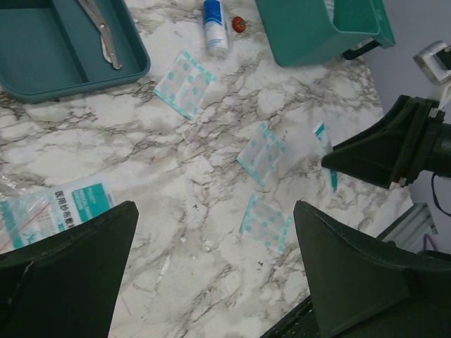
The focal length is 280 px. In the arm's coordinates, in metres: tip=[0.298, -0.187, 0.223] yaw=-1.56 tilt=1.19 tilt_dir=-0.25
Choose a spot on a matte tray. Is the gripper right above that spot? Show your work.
Matte tray: pixel (52, 59)
Going straight down, the gripper lands at: (124, 225)
Error right in the picture ≈ -0.095 m
Error up in the picture ≈ 0.179 m
Picture right, in the arm's axes = (cos(yaw), sin(yaw)) = (cos(-1.56), sin(-1.56)) = (0.011, -1.000)
Picture up, in the arm's axes = (-sin(yaw), cos(yaw)) = (1.000, 0.011)
Move = error right * picture right + error up * picture up = -0.095 * (0.011, -1.000) + 0.179 * (1.000, 0.011) = (0.178, 0.097) m
Target = tip + move = (0.298, -0.187) + (0.178, 0.097) = (0.476, -0.090) m
Length of the move = sqrt(0.178^2 + 0.097^2) = 0.203 m
Lined up (within 0.02 m)? 0.203 >= 0.02, so no
